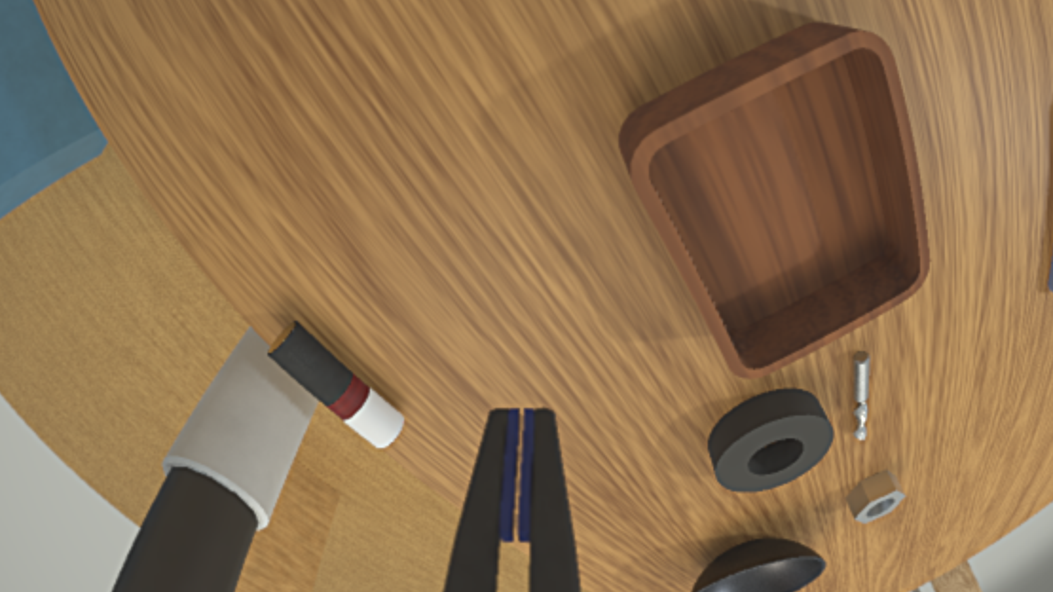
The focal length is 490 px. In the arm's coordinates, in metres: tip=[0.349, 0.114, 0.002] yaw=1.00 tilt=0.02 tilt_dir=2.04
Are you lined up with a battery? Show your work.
Battery: pixel (334, 386)
Where the gripper would land: (533, 238)
Gap right in the image: about -0.091 m
Gap up in the image: about -0.061 m
Image right, in the arm's axes = (cos(yaw), sin(yaw)) = (cos(1.00), sin(1.00)) = (0.540, 0.841)
Image up, in the arm's axes = (-sin(yaw), cos(yaw)) = (-0.841, 0.540)
Move = gap right * image right + gap up * image up = -0.091 * (0.540, 0.841) + (-0.061) * (-0.841, 0.540) = (0.002, -0.109) m
Goal = tip + move = (0.349, 0.114) + (0.002, -0.109) = (0.351, 0.005) m
Distance to move = sqrt(0.002^2 + (-0.109)^2) = 0.109 m
Lined up (within 0.02 m)? 0.109 >= 0.02, so no
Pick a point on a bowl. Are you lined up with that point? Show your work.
Bowl: pixel (754, 581)
Where the gripper would land: (533, 238)
Gap right in the image: about 0.168 m
Gap up in the image: about -0.330 m
Image right, in the arm's axes = (cos(yaw), sin(yaw)) = (cos(1.00), sin(1.00)) = (0.540, 0.841)
Image up, in the arm's axes = (-sin(yaw), cos(yaw)) = (-0.841, 0.540)
Move = gap right * image right + gap up * image up = 0.168 * (0.540, 0.841) + (-0.330) * (-0.841, 0.540) = (0.368, -0.037) m
Goal = tip + move = (0.349, 0.114) + (0.368, -0.037) = (0.717, 0.077) m
Distance to move = sqrt(0.368^2 + (-0.037)^2) = 0.370 m
Lined up (within 0.02 m)? 0.370 >= 0.02, so no
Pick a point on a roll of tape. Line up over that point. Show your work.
Roll of tape: pixel (763, 427)
Where the gripper would land: (533, 238)
Gap right in the image: about 0.104 m
Gap up in the image: about -0.094 m
Image right, in the arm's axes = (cos(yaw), sin(yaw)) = (cos(1.00), sin(1.00)) = (0.540, 0.841)
Image up, in the arm's axes = (-sin(yaw), cos(yaw)) = (-0.841, 0.540)
Move = gap right * image right + gap up * image up = 0.104 * (0.540, 0.841) + (-0.094) * (-0.841, 0.540) = (0.135, 0.037) m
Goal = tip + move = (0.349, 0.114) + (0.135, 0.037) = (0.484, 0.151) m
Distance to move = sqrt(0.135^2 + 0.037^2) = 0.140 m
Lined up before the move (within 0.02 m)? 0.140 >= 0.02, so no
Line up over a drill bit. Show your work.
Drill bit: pixel (860, 391)
Where the gripper would land: (533, 238)
Gap right in the image: about 0.165 m
Gap up in the image: about -0.090 m
Image right, in the arm's axes = (cos(yaw), sin(yaw)) = (cos(1.00), sin(1.00)) = (0.540, 0.841)
Image up, in the arm's axes = (-sin(yaw), cos(yaw)) = (-0.841, 0.540)
Move = gap right * image right + gap up * image up = 0.165 * (0.540, 0.841) + (-0.090) * (-0.841, 0.540) = (0.165, 0.090) m
Goal = tip + move = (0.349, 0.114) + (0.165, 0.090) = (0.514, 0.204) m
Distance to move = sqrt(0.165^2 + 0.090^2) = 0.188 m
Lined up before the move (within 0.02 m)? 0.188 >= 0.02, so no
